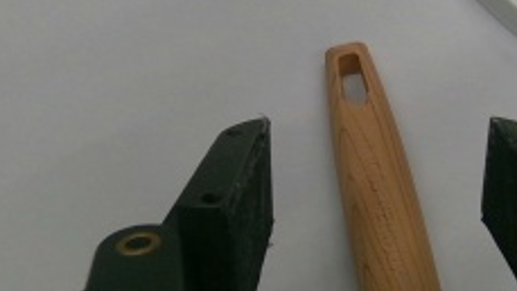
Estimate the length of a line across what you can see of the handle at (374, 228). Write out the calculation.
Real size ~ 2.2 cm
Opposite edges: (349, 234), (421, 217)
Size in pixels = sqrt((421 - 349)**2 + (234 - 217)**2) = 74 px
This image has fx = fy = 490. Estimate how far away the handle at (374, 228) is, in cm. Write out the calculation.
Distance = focal length * real size / size in pixels = 490 * 2.2 / 74 = 14.6 cm
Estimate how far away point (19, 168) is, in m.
0.169
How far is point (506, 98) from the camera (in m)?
0.180
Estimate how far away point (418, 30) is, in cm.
19.2
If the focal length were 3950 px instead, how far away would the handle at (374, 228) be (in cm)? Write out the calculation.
Distance = focal length * real size / size in pixels = 3950 * 2.2 / 74 = 117.4 cm
